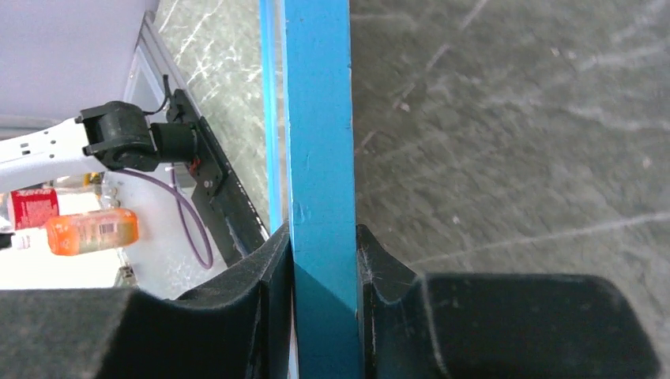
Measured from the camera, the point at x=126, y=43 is 67 centimeters away.
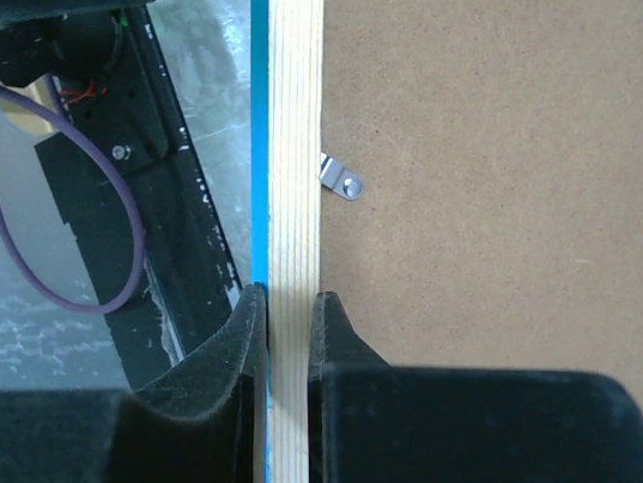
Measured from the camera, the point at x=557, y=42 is 30 centimeters away.
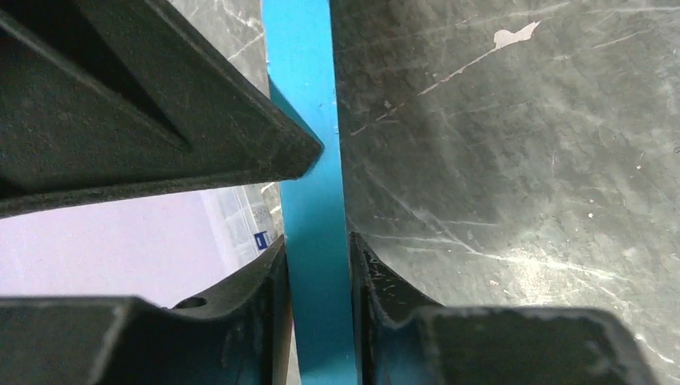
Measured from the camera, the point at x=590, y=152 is 25 centimeters away.
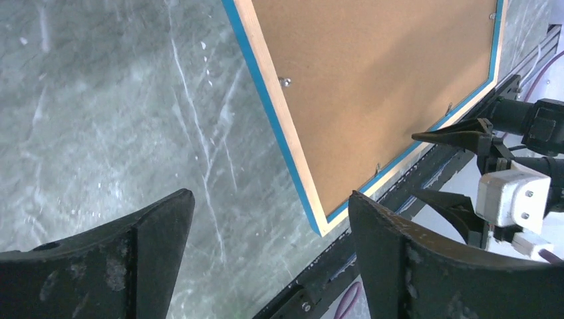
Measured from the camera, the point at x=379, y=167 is 41 centimeters away.
